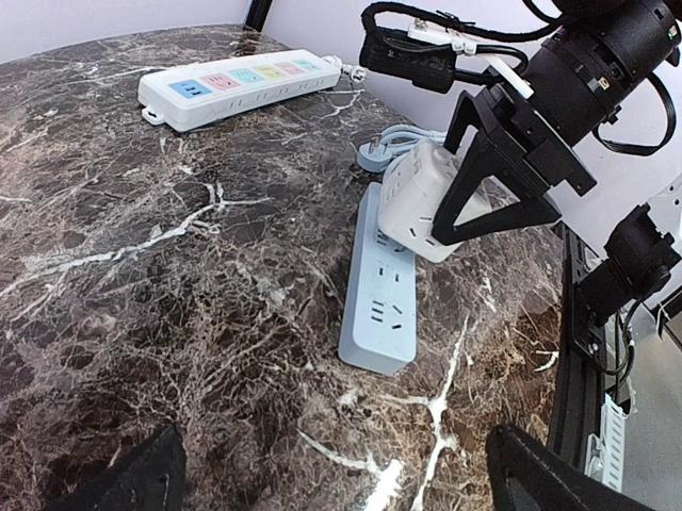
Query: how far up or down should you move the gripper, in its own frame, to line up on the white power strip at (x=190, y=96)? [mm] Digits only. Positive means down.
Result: -102
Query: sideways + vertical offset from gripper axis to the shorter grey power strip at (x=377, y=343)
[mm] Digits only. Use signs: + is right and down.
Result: [24, 46]
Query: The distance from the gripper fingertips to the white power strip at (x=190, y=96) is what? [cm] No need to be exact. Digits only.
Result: 32
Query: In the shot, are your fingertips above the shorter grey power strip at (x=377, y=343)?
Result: no
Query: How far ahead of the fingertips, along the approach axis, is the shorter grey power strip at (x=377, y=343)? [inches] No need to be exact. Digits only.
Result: 4
